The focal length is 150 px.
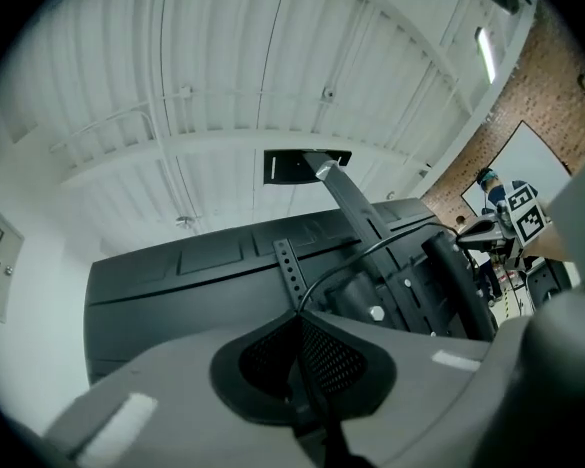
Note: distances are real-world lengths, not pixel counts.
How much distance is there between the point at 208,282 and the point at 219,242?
0.302 ft

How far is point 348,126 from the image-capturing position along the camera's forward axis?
1.461m

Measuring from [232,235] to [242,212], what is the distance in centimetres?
180.9

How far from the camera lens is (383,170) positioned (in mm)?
2285

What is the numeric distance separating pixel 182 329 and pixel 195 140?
52.24 inches

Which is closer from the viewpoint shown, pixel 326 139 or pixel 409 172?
pixel 326 139

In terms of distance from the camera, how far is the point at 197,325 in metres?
0.188

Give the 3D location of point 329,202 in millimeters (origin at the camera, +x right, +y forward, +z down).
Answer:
(644, 2582, -553)

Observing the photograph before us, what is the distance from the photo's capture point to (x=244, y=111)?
1042 mm

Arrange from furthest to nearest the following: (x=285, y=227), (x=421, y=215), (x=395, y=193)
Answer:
(x=395, y=193) → (x=421, y=215) → (x=285, y=227)

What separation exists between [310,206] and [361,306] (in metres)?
2.426

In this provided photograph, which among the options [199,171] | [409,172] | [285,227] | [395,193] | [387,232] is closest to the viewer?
[387,232]

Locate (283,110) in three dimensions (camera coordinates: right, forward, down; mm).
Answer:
(-83, 1139, -1098)

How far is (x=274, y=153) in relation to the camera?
0.336m

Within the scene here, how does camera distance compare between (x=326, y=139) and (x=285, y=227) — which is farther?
(x=326, y=139)

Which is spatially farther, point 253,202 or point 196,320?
point 253,202

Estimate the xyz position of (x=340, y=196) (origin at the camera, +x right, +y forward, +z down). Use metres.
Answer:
(0.087, 0.266, -0.069)

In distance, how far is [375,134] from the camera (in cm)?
164.1

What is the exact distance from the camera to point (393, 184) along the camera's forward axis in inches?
109.50

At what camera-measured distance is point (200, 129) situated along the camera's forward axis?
1.018 meters

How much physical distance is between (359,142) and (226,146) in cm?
158.0

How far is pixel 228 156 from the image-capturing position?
1.325 m

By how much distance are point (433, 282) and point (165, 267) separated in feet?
1.624
